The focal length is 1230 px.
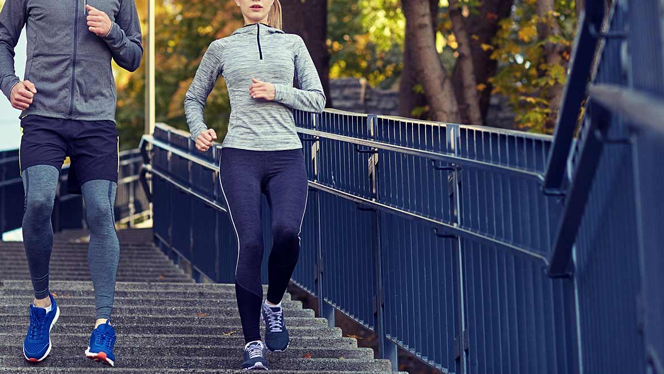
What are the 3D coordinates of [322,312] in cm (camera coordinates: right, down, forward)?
(-6, 77, 766)

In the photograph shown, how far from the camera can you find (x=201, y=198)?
11.2 meters

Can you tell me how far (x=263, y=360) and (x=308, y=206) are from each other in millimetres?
2674

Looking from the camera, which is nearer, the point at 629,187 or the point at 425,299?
the point at 629,187

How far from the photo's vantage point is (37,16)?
533 cm

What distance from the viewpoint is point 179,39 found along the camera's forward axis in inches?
1297

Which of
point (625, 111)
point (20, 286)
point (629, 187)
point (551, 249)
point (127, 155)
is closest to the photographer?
point (625, 111)

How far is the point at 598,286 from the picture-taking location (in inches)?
165

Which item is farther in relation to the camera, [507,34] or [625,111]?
[507,34]

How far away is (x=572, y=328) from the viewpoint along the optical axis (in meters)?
4.56

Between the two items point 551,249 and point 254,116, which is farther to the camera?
point 254,116

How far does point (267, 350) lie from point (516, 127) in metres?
13.3

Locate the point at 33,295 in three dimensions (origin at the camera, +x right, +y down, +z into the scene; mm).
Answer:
(-1629, 592, 6719)

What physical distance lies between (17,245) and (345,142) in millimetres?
7956

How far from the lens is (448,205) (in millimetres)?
5629

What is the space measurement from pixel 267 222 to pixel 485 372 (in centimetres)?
345

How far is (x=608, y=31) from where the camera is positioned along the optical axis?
3.64 m

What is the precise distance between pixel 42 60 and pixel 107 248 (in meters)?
0.86

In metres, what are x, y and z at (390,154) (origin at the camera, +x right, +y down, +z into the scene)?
(0.31, -0.17, 6.39)

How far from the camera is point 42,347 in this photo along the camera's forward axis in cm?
515

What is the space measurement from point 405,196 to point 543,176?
169 cm

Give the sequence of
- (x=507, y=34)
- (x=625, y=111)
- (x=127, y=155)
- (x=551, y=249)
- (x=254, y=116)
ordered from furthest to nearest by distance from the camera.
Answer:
(x=127, y=155)
(x=507, y=34)
(x=254, y=116)
(x=551, y=249)
(x=625, y=111)

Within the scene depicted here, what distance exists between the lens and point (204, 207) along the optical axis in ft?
36.8
